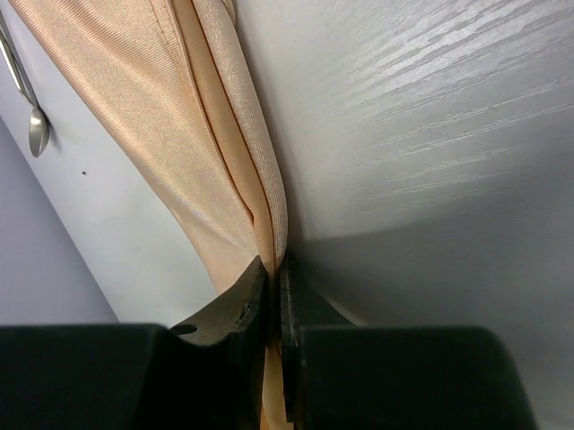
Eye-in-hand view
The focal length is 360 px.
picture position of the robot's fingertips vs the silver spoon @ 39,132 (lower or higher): lower
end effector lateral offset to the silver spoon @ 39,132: 24.8 cm to the left
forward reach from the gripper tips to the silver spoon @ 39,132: 21.6 cm
